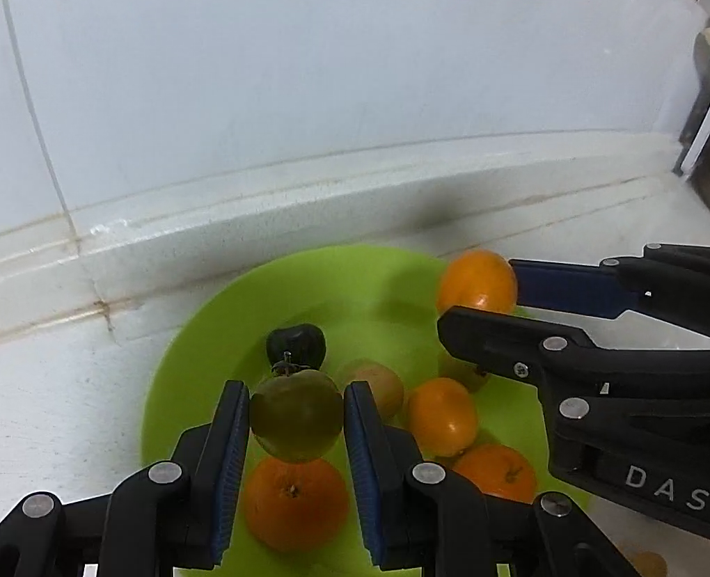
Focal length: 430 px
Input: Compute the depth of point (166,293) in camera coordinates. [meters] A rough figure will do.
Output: I'd estimate 0.23 meters.
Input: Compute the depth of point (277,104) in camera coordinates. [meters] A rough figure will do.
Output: I'd estimate 0.20 meters.
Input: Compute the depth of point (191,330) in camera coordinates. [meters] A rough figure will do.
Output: I'd estimate 0.19 meters.
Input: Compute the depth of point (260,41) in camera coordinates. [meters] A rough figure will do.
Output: I'd estimate 0.17 meters.
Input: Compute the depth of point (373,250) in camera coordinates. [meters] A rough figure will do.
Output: I'd estimate 0.25 meters.
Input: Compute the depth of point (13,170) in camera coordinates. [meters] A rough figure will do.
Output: I'd estimate 0.15 meters.
